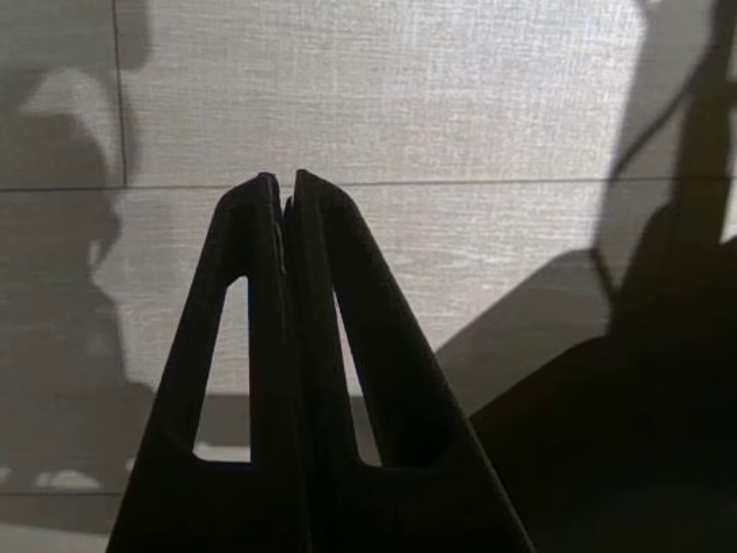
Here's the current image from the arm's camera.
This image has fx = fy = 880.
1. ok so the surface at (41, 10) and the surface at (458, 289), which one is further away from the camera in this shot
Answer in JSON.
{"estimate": "surface at (458, 289)"}
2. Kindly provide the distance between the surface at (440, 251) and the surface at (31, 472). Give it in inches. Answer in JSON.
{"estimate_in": 10.7}
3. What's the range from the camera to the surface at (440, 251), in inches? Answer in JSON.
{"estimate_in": 18.7}
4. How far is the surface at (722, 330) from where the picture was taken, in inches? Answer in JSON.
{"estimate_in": 20.5}
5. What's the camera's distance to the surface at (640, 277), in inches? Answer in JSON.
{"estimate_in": 19.6}
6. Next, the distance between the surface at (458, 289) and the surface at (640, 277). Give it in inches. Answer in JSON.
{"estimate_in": 3.7}
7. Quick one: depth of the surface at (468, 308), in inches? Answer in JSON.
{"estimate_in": 19.4}
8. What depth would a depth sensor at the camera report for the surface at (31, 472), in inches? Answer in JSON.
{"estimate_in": 19.9}
